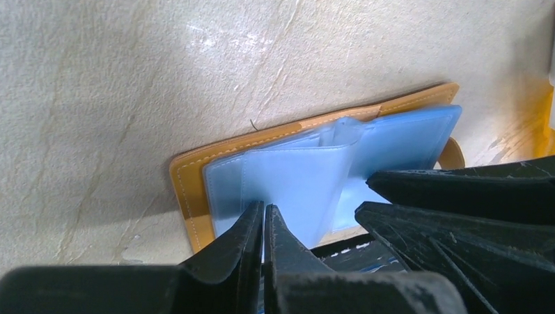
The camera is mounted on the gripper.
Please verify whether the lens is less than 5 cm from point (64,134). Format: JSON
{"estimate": false}
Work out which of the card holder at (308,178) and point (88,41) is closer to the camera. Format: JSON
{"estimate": "point (88,41)"}
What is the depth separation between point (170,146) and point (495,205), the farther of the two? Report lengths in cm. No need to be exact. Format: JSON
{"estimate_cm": 4}
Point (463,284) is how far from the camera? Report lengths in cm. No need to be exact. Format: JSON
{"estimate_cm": 13}
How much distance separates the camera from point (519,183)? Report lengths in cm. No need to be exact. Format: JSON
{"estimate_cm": 14}
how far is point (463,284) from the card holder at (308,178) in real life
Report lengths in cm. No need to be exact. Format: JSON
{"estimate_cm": 8}
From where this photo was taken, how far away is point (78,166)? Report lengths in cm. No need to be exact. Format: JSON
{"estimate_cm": 10}
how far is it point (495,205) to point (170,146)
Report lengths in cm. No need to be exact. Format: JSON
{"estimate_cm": 16}
